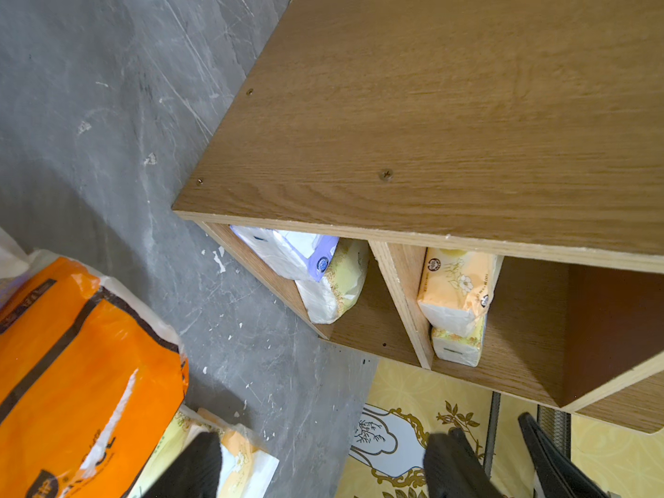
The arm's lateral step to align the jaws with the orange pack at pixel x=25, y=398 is 0.11 meters to the left.
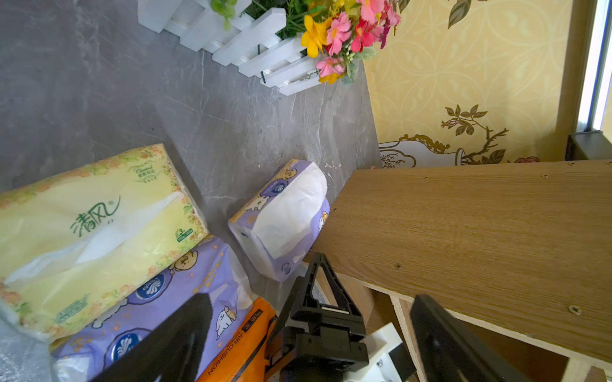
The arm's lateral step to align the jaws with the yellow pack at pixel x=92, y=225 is 0.15 meters to the left.
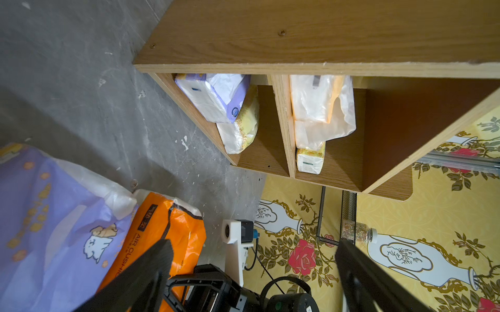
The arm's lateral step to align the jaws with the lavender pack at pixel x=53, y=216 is 0.13 meters to the left.
